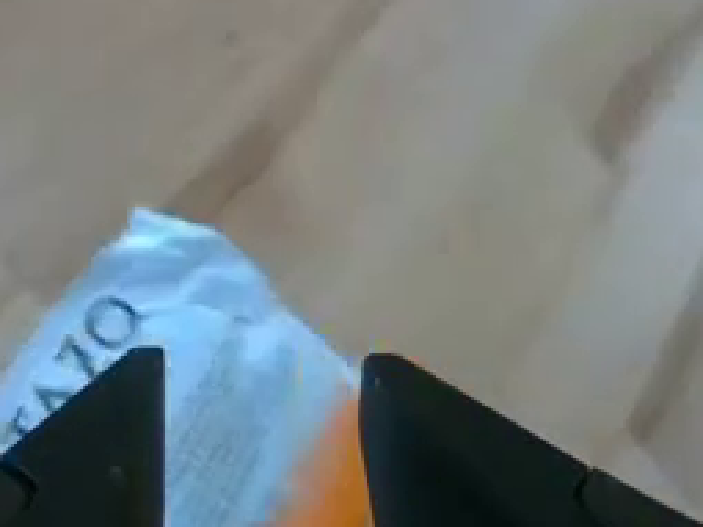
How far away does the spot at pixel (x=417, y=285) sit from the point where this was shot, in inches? Approximately 8.6 inches.
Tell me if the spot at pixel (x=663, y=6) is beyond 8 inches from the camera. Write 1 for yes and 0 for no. 1
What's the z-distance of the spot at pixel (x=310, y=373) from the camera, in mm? The spot at pixel (x=310, y=373) sits about 194 millimetres away.
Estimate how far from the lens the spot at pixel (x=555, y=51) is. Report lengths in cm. I'd estimate 26.7 centimetres.
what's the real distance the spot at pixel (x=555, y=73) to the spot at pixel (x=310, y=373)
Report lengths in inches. It's about 4.9 inches.
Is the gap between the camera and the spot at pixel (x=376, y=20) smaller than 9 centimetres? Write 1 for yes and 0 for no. 0
